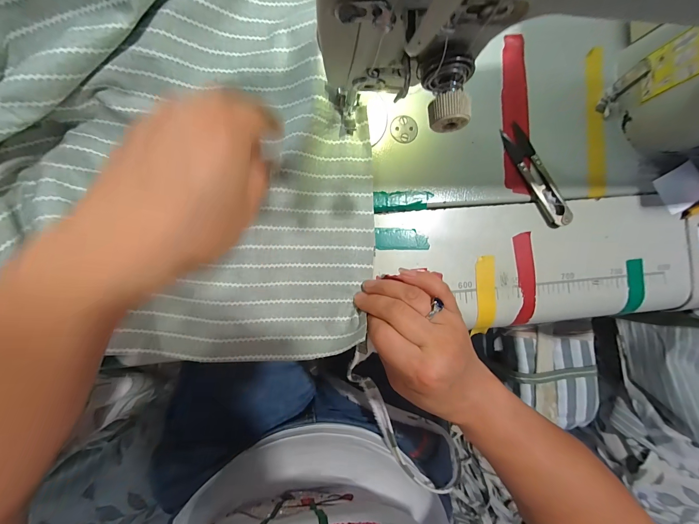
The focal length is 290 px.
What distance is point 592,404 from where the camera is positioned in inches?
24.02

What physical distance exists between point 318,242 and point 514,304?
187 millimetres

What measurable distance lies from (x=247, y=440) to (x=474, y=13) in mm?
443

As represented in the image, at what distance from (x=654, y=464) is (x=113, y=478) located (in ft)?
3.509

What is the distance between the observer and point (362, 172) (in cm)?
25.4

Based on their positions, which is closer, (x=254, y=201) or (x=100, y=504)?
(x=254, y=201)

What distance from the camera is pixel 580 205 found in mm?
276

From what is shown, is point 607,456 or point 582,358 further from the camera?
point 607,456

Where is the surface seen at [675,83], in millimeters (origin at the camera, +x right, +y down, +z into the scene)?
(259, -141, 234)

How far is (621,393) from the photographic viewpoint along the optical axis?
62.4cm

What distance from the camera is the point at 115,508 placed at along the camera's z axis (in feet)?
1.809

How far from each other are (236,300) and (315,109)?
0.539 ft

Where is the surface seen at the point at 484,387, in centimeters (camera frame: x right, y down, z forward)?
(11.0, 10.3, 24.1)

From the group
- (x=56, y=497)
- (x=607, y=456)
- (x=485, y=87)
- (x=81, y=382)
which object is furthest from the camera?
(x=607, y=456)

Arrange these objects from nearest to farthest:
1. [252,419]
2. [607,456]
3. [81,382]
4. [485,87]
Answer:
[81,382]
[485,87]
[252,419]
[607,456]

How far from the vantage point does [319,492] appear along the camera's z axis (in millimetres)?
306

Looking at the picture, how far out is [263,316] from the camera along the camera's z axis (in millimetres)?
241

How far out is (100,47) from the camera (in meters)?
0.197

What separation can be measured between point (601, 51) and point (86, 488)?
3.197 ft

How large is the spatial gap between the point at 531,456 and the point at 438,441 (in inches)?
7.20

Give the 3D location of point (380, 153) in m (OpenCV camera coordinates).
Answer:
(0.027, -0.094, 0.256)

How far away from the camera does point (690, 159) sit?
0.925 feet

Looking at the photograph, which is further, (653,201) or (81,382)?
(653,201)
